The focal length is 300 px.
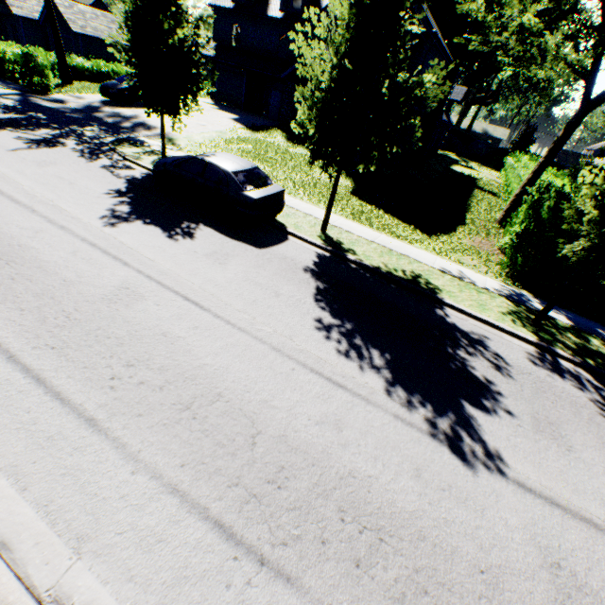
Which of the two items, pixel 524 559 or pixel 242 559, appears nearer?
pixel 242 559

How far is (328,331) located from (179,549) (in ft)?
14.1

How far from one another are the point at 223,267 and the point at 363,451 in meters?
5.29

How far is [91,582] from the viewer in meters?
2.79

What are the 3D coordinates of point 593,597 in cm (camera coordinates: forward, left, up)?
(358, -344, -349)

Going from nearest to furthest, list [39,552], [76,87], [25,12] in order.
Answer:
[39,552]
[76,87]
[25,12]

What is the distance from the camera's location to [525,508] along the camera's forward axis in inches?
169

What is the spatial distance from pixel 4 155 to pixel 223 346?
11.4 metres

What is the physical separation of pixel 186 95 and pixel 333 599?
46.6ft

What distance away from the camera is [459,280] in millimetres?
9992

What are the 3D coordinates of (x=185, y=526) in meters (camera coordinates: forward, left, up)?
(3.28, 1.27, -2.43)

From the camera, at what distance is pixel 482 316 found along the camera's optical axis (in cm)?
835

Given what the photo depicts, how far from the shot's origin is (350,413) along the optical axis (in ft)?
16.1

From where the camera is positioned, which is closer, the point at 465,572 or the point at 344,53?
the point at 465,572

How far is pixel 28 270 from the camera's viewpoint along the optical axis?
5945 millimetres

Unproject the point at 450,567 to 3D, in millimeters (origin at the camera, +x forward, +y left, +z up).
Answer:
(3504, -1714, -3071)

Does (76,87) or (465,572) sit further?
(76,87)

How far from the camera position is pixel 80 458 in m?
3.57

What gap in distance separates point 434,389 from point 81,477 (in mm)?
5548

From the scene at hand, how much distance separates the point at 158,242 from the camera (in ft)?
25.9

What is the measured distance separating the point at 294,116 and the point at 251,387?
25438 mm

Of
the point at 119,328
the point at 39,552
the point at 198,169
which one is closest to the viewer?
the point at 39,552

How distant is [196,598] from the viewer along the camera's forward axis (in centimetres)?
286
